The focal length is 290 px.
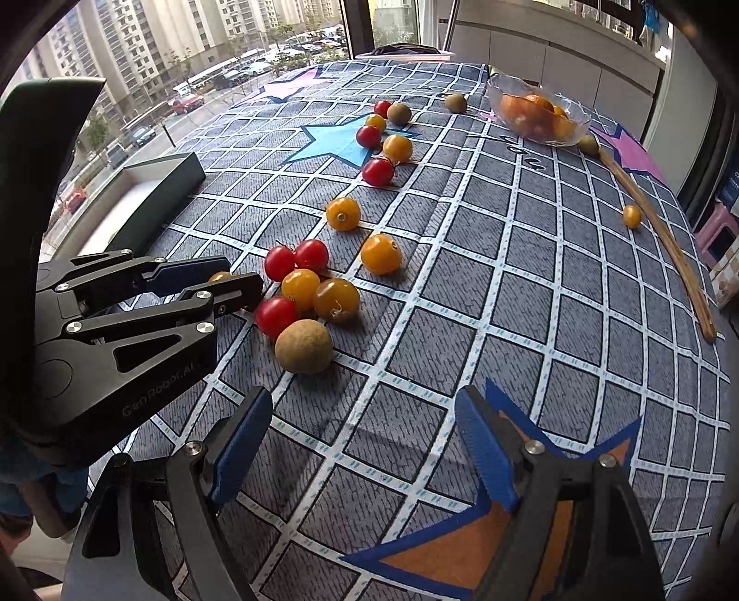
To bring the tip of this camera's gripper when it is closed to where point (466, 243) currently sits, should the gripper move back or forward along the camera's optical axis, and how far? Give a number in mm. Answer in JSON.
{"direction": "forward", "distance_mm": 32}

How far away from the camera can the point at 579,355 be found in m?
0.119

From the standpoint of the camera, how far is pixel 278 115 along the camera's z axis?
1.016ft

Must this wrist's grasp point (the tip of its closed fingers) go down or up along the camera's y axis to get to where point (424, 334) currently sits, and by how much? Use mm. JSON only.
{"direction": "up", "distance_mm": 28}

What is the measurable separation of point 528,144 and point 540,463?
296mm

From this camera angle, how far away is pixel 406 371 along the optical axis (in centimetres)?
12.9

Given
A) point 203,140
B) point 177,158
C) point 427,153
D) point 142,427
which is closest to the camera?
point 142,427

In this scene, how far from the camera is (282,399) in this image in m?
0.129

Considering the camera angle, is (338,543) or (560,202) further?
(560,202)

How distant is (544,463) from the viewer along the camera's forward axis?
0.061 metres

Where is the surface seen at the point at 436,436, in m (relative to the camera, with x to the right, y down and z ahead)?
(0.033, 0.052, 0.113)

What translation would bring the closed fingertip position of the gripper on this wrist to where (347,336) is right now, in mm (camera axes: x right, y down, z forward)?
(-8, -27, 12)

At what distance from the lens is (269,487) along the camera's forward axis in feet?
0.357

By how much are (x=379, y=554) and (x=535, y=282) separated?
6.36 inches

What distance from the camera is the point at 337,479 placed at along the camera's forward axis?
108mm

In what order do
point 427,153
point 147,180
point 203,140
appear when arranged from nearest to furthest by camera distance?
point 427,153
point 147,180
point 203,140

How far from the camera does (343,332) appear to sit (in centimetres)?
14.3

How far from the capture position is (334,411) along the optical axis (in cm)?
12.4

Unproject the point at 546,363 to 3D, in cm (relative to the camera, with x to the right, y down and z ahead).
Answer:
(9.3, 2.4, 12.1)

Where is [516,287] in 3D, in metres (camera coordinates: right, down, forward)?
(0.087, -0.016, 0.142)

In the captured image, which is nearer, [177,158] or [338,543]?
[338,543]

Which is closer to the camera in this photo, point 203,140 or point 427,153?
point 427,153

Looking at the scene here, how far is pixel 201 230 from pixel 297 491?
205 mm

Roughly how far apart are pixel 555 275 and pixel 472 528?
0.479 feet

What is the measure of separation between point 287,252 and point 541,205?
18.4cm

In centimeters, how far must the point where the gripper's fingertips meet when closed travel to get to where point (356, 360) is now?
1.7

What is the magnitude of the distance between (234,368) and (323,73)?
1.955 feet
